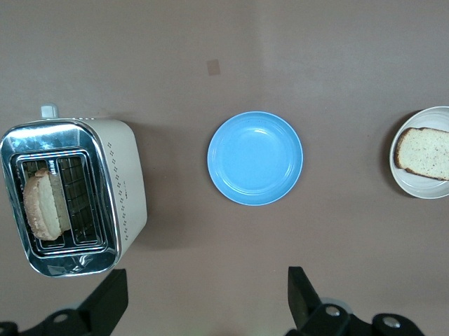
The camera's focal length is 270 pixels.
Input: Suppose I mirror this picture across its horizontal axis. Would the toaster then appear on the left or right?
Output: left
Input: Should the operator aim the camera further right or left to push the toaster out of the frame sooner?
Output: right
